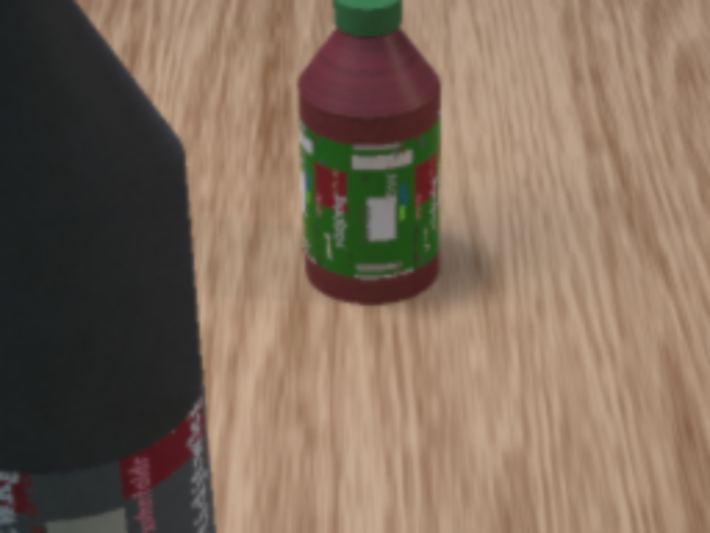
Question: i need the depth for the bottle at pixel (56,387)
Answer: about 57.0 centimeters

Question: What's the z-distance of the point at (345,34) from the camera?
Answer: about 88.2 centimeters

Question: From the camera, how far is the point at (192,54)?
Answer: about 114.7 centimeters

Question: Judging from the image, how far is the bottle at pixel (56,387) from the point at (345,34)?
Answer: about 35.0 centimeters

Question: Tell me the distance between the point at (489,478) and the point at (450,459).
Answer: about 2.1 centimeters

